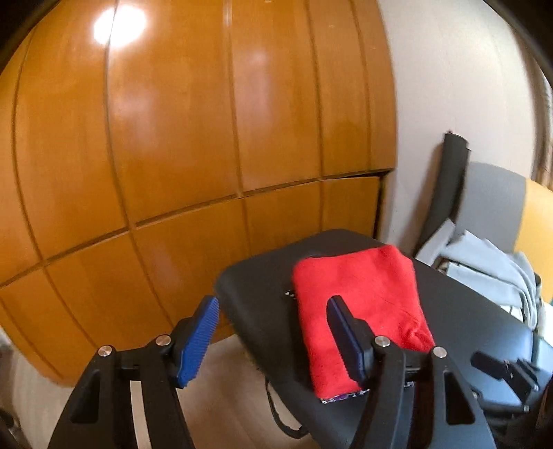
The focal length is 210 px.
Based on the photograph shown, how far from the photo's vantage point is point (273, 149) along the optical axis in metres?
0.677

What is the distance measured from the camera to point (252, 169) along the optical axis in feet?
2.180

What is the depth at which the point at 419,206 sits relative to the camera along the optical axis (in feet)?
3.741

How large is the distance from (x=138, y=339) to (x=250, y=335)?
58.7cm

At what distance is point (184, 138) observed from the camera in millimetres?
512

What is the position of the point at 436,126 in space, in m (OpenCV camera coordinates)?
(0.973, -0.675, 0.842)

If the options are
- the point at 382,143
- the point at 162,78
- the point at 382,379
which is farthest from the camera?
the point at 382,143

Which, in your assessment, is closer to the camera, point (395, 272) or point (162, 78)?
point (395, 272)

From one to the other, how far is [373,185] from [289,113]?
2.098 ft

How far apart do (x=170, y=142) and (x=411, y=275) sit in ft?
2.095

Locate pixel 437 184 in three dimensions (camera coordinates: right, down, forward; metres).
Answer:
(0.893, -0.302, 0.870)

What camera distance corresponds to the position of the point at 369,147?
37.56 inches

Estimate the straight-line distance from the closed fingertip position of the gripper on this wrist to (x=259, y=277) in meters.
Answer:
0.395

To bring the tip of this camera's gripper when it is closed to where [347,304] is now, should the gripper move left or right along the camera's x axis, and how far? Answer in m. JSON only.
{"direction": "right", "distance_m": 0.106}

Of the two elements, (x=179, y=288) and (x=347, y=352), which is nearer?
(x=347, y=352)

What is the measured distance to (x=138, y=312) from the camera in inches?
23.93

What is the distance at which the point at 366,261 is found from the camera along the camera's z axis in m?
0.331

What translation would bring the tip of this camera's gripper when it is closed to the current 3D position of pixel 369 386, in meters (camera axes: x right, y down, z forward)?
(0.037, 0.021, -0.070)

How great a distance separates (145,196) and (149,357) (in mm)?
568

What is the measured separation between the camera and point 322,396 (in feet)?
0.648

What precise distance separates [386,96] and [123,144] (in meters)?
1.316

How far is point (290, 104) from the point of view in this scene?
642 millimetres

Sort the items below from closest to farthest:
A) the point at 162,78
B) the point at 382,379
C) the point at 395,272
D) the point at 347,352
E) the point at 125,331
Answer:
the point at 382,379 → the point at 347,352 → the point at 395,272 → the point at 162,78 → the point at 125,331

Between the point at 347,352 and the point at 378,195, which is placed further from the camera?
the point at 378,195

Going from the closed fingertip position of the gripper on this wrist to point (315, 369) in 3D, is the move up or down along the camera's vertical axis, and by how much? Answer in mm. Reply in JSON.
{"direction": "down", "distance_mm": 120}

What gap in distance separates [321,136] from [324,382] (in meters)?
0.822

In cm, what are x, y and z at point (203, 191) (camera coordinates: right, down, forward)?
(-20.6, -14.5, 60.4)
